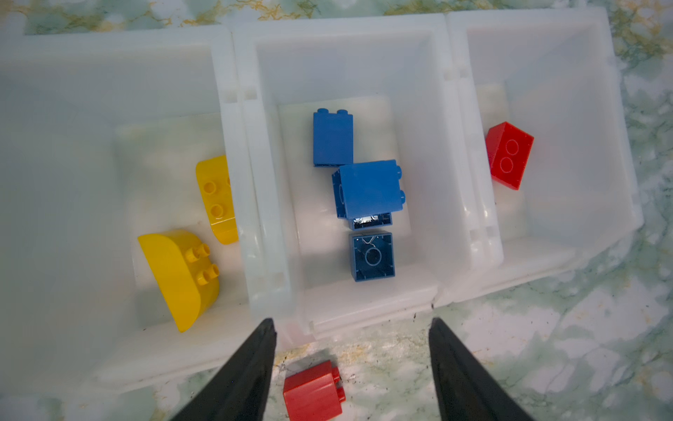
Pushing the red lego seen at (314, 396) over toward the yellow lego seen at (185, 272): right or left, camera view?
Left.
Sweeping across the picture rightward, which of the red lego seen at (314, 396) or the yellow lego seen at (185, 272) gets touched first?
The yellow lego.
